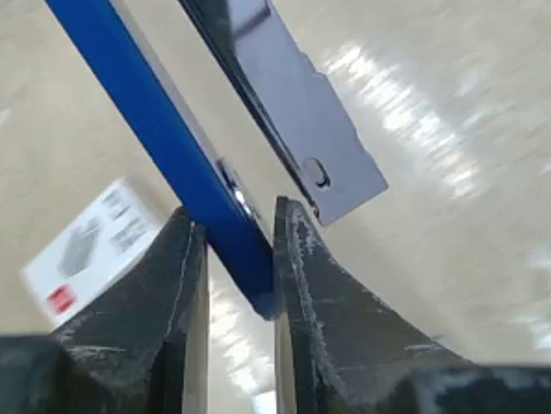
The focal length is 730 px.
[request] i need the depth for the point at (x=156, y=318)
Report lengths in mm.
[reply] In this image, the depth of the point at (x=156, y=318) is roughly 87 millimetres.
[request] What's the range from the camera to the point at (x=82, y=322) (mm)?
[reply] The point at (x=82, y=322) lies at roughly 86 millimetres from the camera.
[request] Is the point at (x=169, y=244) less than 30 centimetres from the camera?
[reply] yes
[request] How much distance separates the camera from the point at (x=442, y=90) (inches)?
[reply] Along the camera's viewing axis, the point at (x=442, y=90) is 10.4 inches out.
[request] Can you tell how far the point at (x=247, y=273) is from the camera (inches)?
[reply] The estimated depth of the point at (x=247, y=273) from the camera is 5.3 inches.
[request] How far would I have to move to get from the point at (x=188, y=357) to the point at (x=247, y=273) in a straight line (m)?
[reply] A string stretched from the point at (x=188, y=357) to the point at (x=247, y=273) would measure 0.054 metres.
